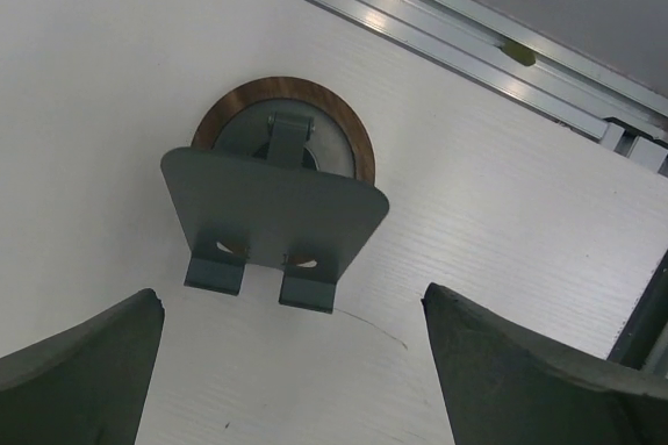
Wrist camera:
Point to the empty stand, then give the depth in centimetres. Answer: (272, 209), 14.5 cm
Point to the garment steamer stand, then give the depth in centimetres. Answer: This photo doesn't show any garment steamer stand.
